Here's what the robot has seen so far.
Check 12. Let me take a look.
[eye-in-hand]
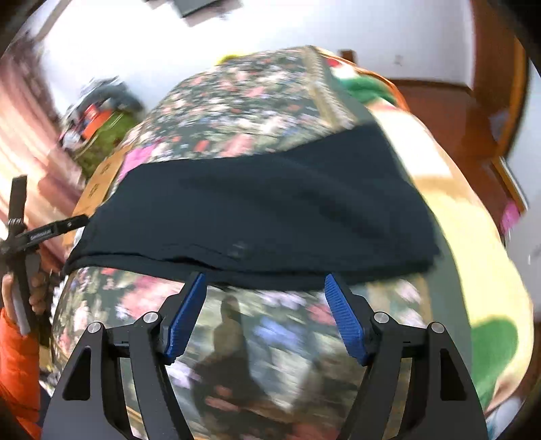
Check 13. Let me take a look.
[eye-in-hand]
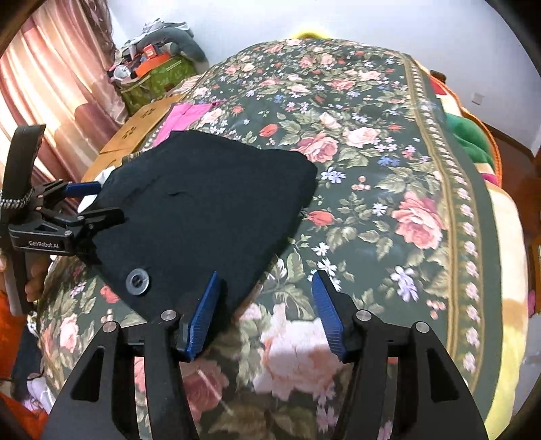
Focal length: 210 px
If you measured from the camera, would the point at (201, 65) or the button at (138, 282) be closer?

It's the button at (138, 282).

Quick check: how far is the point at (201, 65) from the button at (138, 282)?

Close to 191.2 cm.

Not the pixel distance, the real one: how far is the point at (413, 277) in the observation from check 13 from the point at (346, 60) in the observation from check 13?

About 57.3 cm apart.

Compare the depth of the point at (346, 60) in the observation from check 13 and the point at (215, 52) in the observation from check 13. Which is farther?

It would be the point at (215, 52) in the observation from check 13.

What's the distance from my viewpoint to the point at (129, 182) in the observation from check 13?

It's about 21.4 cm away.

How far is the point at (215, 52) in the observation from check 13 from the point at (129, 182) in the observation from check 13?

I'd say 168.0 cm.

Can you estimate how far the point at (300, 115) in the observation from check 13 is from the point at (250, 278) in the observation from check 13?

Somewhere around 25.9 cm.

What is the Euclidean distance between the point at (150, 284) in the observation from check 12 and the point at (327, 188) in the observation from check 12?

Best guess: 16.4 cm.

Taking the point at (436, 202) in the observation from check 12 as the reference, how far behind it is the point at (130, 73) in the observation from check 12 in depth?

The point at (130, 73) in the observation from check 12 is farther by 96.6 cm.

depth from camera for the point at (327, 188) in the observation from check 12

Roughly 16.1 cm.

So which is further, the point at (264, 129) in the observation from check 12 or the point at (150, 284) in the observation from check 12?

The point at (264, 129) in the observation from check 12, I'd say.

